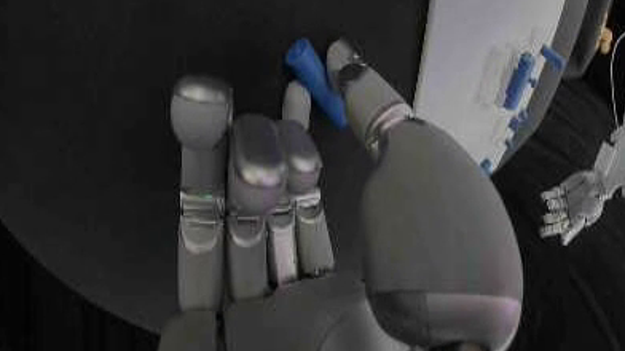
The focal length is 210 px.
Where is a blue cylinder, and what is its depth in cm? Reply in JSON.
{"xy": [300, 56], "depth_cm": 10.0}
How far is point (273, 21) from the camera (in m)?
0.094
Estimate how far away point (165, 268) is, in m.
0.143
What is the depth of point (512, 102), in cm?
20.5
